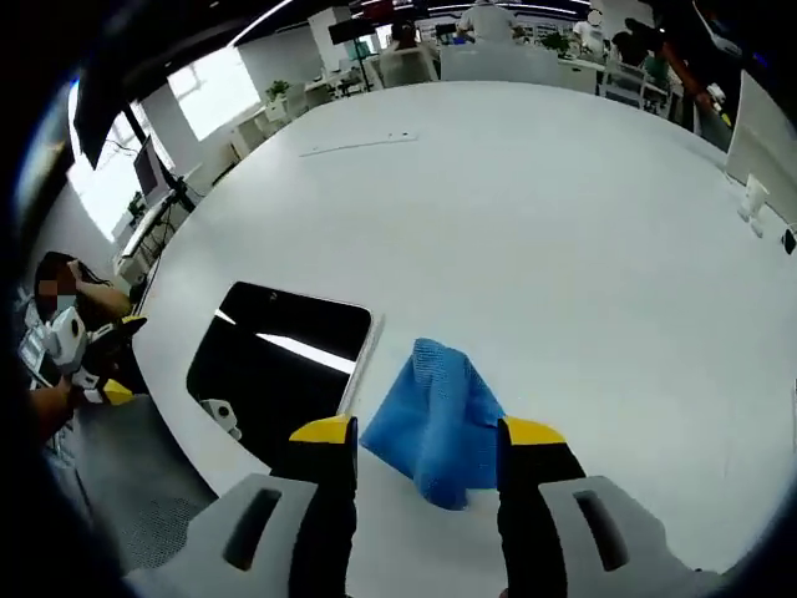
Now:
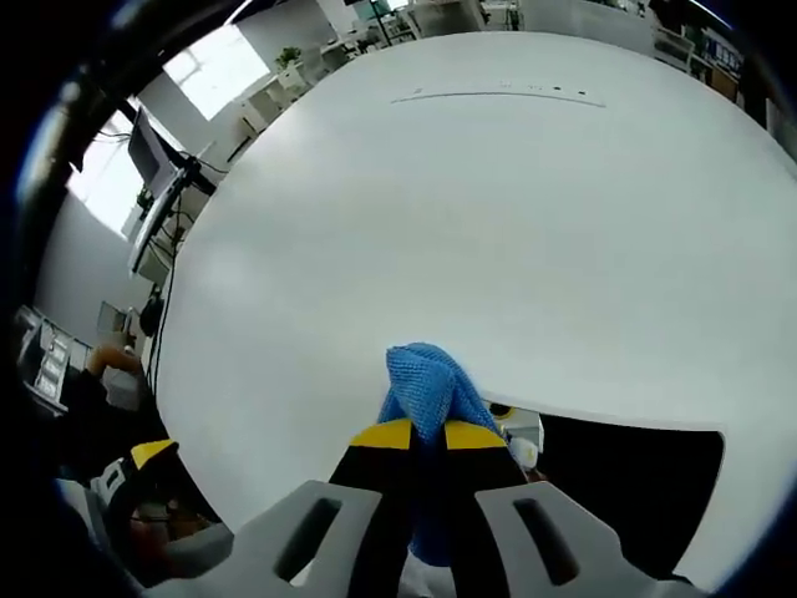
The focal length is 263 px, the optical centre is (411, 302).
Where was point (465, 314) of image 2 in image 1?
[257, 258]
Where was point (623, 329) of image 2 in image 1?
[314, 256]
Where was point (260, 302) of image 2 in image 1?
[196, 267]
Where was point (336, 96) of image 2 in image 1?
[276, 147]
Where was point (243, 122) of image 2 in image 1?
[230, 148]
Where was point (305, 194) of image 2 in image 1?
[230, 215]
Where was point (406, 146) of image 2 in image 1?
[280, 186]
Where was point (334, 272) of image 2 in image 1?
[226, 249]
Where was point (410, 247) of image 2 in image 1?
[254, 235]
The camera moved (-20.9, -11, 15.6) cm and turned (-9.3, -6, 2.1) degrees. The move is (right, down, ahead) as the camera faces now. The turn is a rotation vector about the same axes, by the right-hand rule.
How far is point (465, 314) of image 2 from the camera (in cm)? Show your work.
Same point in image 1: (257, 258)
Lens distortion: too large to triangulate
Estimated depth ≈ 15.7 cm
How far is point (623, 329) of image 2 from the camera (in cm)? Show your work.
Same point in image 1: (314, 256)
Lens distortion: too large to triangulate
Estimated depth ≈ 11.9 cm
